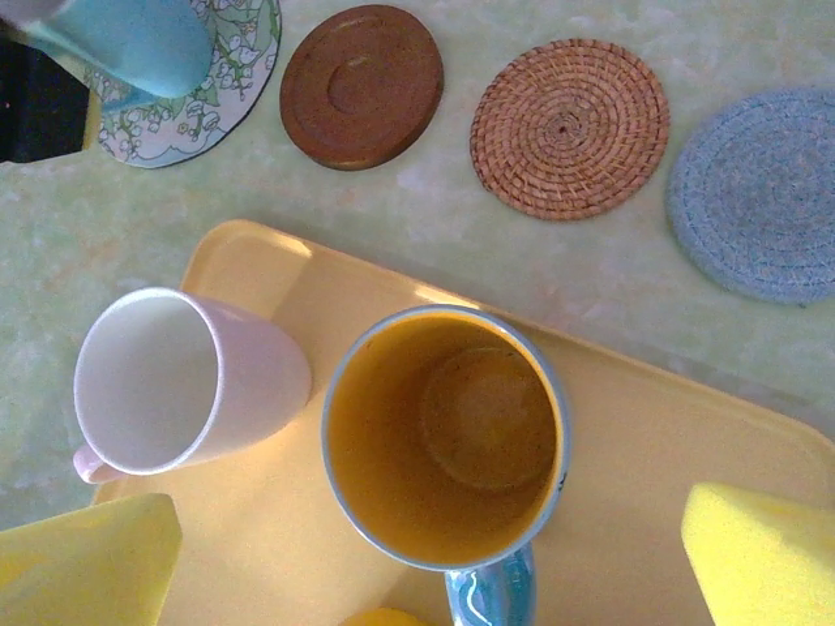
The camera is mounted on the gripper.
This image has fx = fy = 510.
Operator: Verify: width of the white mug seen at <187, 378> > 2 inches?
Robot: Yes
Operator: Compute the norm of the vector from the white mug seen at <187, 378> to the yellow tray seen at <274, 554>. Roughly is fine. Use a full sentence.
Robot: A straight line from the white mug seen at <187, 378> to the yellow tray seen at <274, 554> would be 5 inches long.
